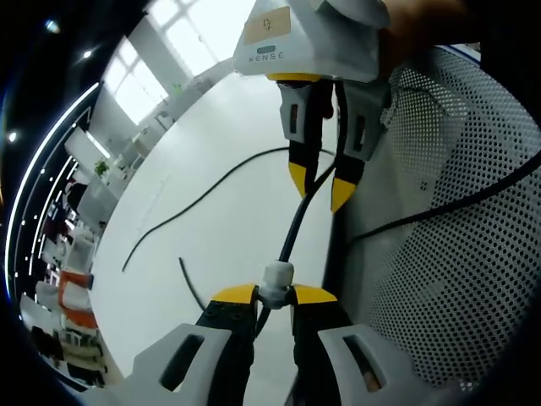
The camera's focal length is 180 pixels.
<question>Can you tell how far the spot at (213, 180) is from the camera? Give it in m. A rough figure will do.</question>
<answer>Around 0.43 m.</answer>
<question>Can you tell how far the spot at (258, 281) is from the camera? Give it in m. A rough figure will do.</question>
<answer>Around 0.25 m.</answer>
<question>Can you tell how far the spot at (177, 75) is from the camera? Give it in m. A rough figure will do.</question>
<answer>Around 1.92 m.</answer>
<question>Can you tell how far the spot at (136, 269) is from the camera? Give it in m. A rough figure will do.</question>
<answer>Around 0.38 m.</answer>
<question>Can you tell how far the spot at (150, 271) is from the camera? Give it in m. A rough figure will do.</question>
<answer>Around 0.35 m.</answer>
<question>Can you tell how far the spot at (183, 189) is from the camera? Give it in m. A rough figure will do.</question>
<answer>Around 0.48 m.</answer>
